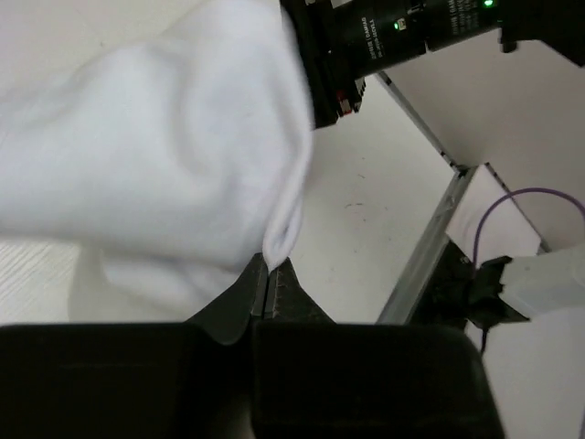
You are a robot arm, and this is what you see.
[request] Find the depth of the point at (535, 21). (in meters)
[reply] approx. 0.202 m
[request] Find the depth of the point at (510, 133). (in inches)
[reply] approx. 25.3 in
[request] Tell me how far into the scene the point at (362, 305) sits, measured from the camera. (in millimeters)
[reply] approx. 523 mm
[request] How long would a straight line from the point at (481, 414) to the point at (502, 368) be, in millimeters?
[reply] approx. 750 mm
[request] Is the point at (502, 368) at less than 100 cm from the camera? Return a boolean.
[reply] true
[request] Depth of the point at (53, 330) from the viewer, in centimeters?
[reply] approx. 3.5 cm
